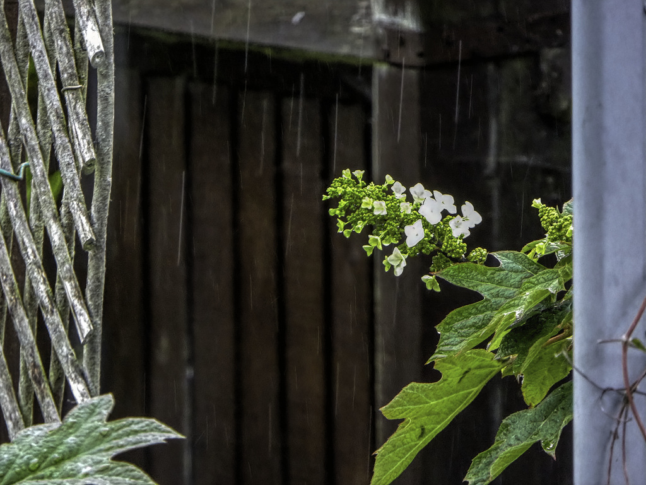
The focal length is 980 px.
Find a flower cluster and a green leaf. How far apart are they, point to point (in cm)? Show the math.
Flower cluster: at (404, 221), depth ≈ 99.8 cm
Green leaf: at (484, 309), depth ≈ 94.8 cm
Offset across the image ≈ 11.4 cm
Depth offset = 99.8 - 94.8 = 5.0 cm
Straight-line distance = √(offset across the image² + depth offset²) = √(11.4² + 5.0²) = 12.4 cm
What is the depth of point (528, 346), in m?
0.92
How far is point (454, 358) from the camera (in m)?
0.93
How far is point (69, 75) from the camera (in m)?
1.12
